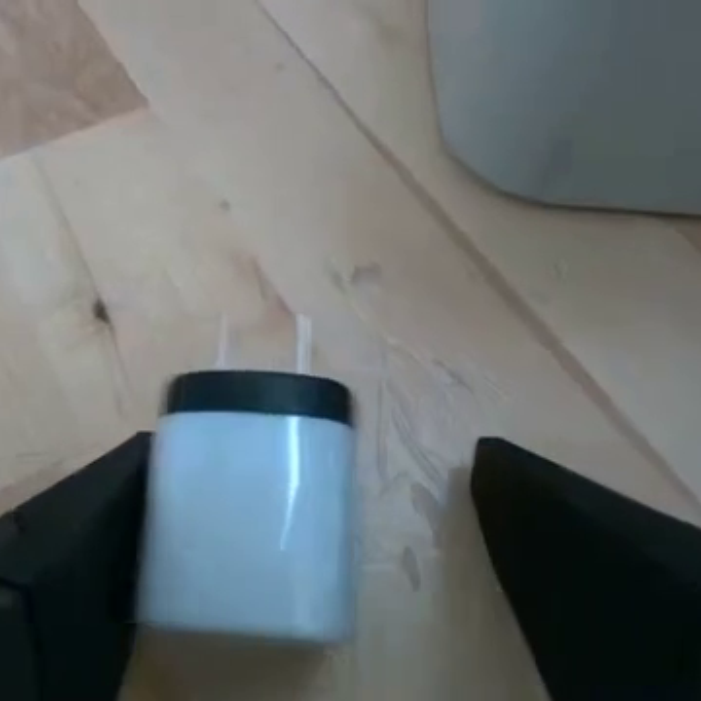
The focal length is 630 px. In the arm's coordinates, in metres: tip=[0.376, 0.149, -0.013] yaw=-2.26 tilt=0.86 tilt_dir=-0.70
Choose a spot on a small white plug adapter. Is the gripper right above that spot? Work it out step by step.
Small white plug adapter: at (246, 495)
Where the gripper would land: (321, 459)
Offset right in the image ≈ -0.013 m
Offset up in the image ≈ -0.014 m
Image right, in the arm's axes = (cos(yaw), sin(yaw)) = (cos(-2.26), sin(-2.26)) = (-0.636, -0.772)
Image up, in the arm's axes = (-sin(yaw), cos(yaw)) = (0.772, -0.636)
Move = offset right · image right + offset up · image up = -0.013 · (-0.636, -0.772) + (-0.014) · (0.772, -0.636) = (-0.003, 0.019) m
Target = tip + move = (0.376, 0.149) + (-0.003, 0.019) = (0.373, 0.168) m
Length of the move = √((-0.003)² + 0.019²) = 0.019 m
Lined up (within 0.02 m)? 0.019 < 0.02, so yes
